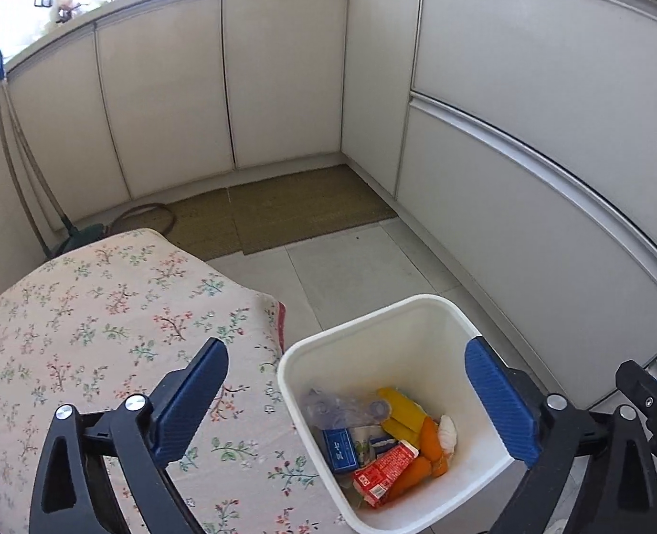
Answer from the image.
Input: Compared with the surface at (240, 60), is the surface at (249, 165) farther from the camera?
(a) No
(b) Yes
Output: b
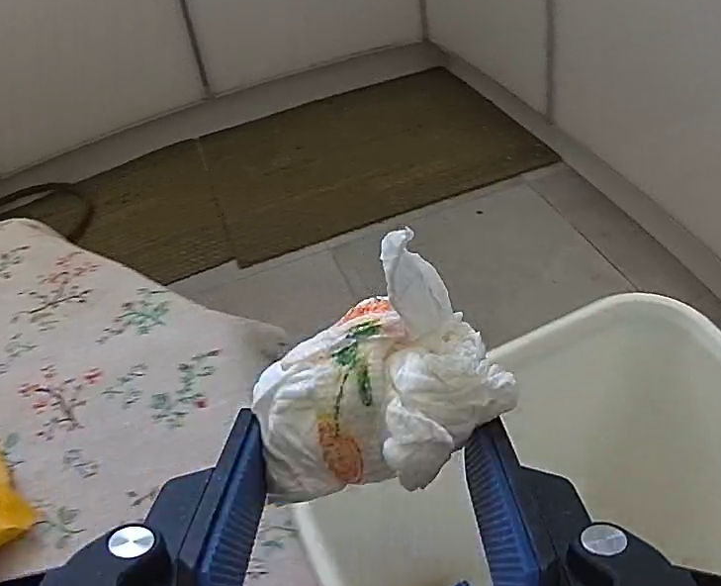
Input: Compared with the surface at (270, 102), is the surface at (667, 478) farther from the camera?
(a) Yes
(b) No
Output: b
